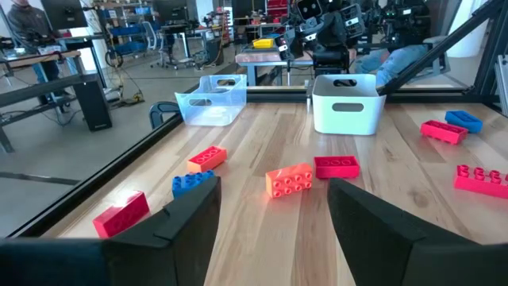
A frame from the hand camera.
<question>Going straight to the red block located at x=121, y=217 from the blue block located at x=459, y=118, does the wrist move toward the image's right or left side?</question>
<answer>Left</answer>
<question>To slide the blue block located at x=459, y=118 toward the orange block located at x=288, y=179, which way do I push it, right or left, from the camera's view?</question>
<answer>Left</answer>
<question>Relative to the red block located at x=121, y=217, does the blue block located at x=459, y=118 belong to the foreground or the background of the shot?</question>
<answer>The background</answer>
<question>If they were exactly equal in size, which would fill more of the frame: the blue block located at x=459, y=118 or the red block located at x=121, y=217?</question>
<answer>The red block</answer>
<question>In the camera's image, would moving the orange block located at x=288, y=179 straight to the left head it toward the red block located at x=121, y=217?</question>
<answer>Yes</answer>
